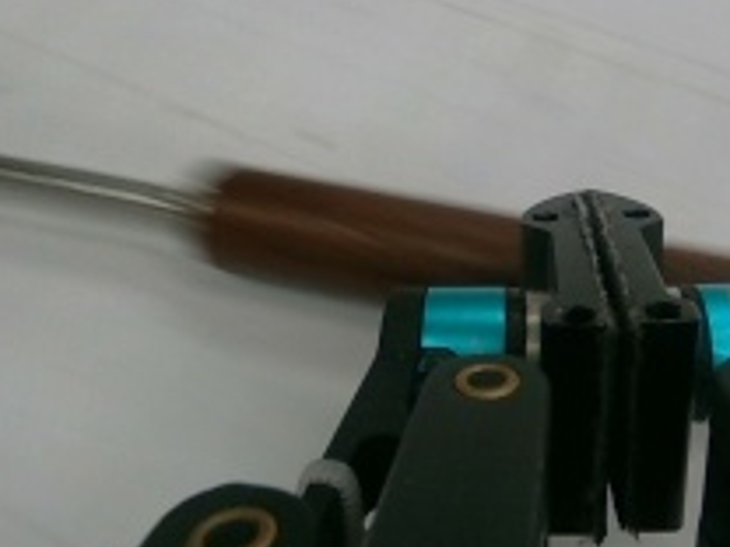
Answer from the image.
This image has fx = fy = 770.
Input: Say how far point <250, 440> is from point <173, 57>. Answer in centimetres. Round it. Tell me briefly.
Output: A string stretched from point <250, 440> to point <173, 57> would measure 8 cm.
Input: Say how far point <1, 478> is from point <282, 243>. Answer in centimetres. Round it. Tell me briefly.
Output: A string stretched from point <1, 478> to point <282, 243> would measure 5 cm.
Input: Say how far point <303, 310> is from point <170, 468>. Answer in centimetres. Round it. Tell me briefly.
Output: A string stretched from point <303, 310> to point <170, 468> would measure 3 cm.
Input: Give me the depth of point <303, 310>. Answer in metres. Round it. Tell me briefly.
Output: From where the picture was taken, point <303, 310> is about 0.13 m away.
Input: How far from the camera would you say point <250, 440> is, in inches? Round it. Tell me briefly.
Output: Point <250, 440> has a depth from the camera of 5 in.
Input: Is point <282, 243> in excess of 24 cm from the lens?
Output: nope
